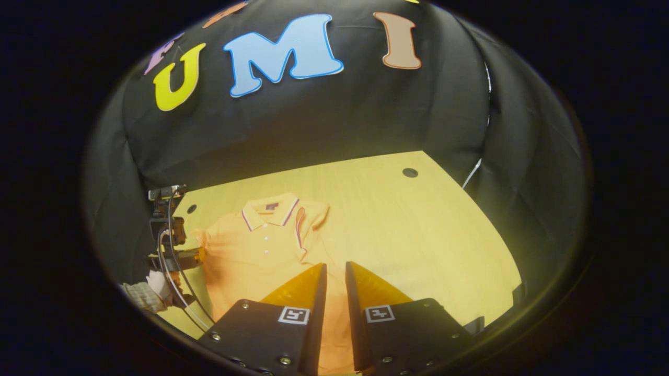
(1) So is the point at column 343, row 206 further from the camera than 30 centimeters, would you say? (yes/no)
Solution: Yes.
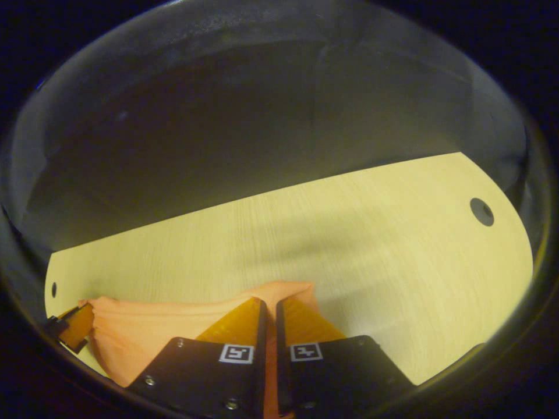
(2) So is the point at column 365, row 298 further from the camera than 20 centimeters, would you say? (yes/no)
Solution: No.
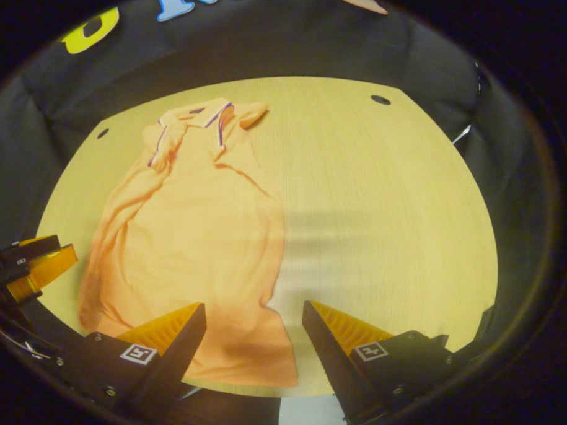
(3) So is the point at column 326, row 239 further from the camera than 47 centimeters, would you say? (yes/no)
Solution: No.
